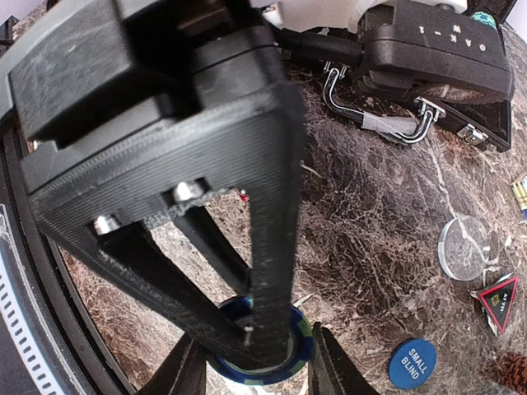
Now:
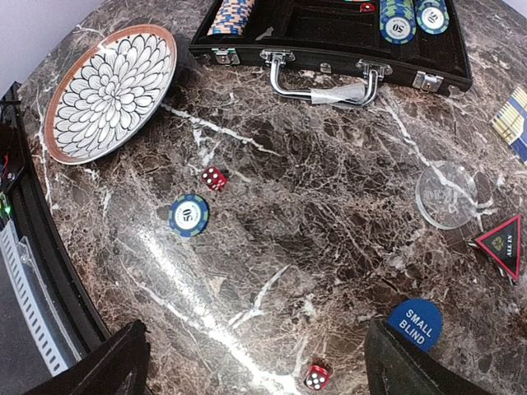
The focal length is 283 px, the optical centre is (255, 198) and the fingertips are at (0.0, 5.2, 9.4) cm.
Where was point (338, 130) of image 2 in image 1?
[381, 162]
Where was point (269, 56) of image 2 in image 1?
[329, 65]
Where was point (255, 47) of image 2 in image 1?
[313, 53]
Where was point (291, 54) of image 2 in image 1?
[351, 69]
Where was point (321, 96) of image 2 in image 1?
[373, 123]
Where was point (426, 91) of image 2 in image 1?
[466, 142]
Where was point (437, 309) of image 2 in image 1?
[434, 349]
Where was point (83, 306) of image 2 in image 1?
[69, 299]
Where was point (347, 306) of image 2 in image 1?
[360, 339]
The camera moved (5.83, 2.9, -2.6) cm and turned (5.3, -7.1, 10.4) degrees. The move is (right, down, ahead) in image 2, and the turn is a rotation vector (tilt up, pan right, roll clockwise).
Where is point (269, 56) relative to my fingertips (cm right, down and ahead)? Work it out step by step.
In image 1: (329, 65)
Lens distortion: significant, but it mostly cancels in the depth
Corrected for the turn = (329, 65) rotated by (-5.3, 7.1, -10.4) degrees = (341, 78)
Shift in x = 341 − 269 = 72 px
Pixels from centre = 341 − 255 = 86 px
Depth = (focal length × move right − pixels from centre × move ahead) / shift = (283 × 5.83 − 86 × (-2.6)) / 72 = (1649.89 − (-223.6)) / 72 = 1873.49 / 72 = 26.0 cm
Right of the camera ≈ 1.4 cm
Down from the camera ≈ -14.2 cm
From the fingertips = (right, down, depth) − fingertips = (1.4, -14.2, 26.0) − (0.0, 5.2, 9.4) = (1.4, -19.4, 16.6) cm
Between the fingers? no
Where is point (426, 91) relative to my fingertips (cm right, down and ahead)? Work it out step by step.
In image 1: (466, 142)
Lens distortion: too large to triangulate
Estimated depth ≈ 22.8 cm
Right of the camera ≈ 16.6 cm
Down from the camera ≈ -10.4 cm
From the fingertips = (right, down, depth) − fingertips = (16.6, -10.4, 22.8) − (0.0, 5.2, 9.4) = (16.6, -15.6, 13.4) cm
Between the fingers? no
